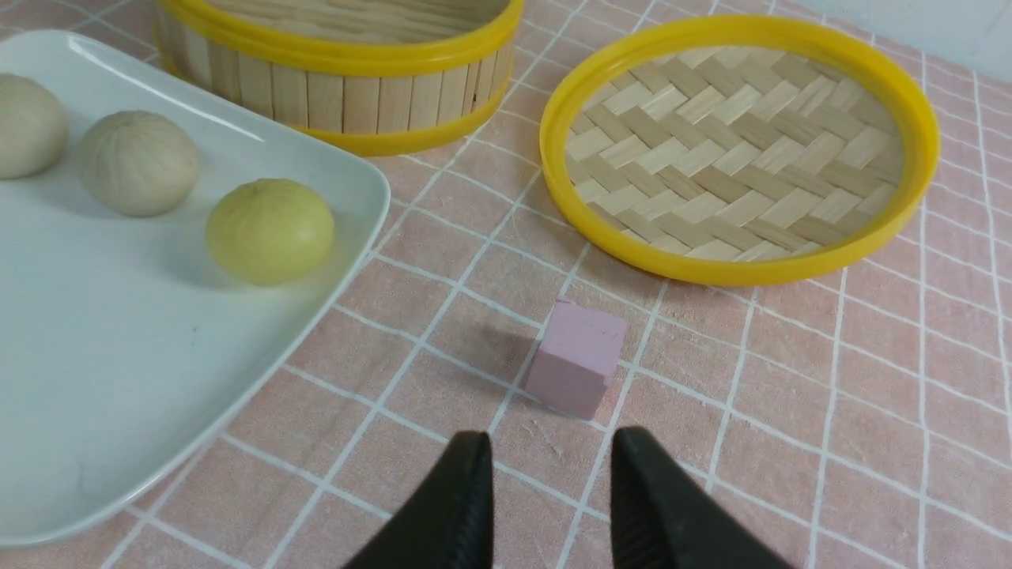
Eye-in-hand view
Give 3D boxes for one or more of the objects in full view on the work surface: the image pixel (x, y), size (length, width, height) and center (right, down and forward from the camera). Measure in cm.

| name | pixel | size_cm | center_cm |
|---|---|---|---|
| pink cube | [575, 363] | [3.5, 3.4, 3.4] | [3.1, 3.6, 32.3] |

